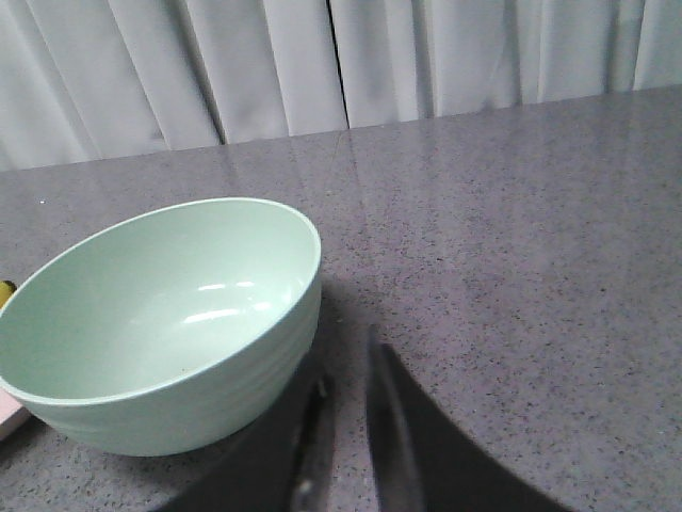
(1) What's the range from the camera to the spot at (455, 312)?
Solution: 401 millimeters
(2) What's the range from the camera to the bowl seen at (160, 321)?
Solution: 406 millimeters
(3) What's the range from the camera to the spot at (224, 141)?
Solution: 815 millimeters
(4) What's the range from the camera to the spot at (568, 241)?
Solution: 451 millimeters
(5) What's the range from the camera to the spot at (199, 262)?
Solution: 416 millimeters
